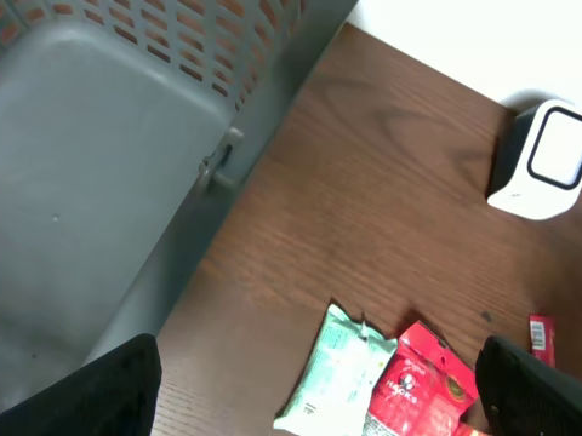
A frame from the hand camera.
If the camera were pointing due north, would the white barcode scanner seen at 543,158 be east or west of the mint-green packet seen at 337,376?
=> East.
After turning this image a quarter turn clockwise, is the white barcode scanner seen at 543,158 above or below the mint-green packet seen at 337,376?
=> Below.
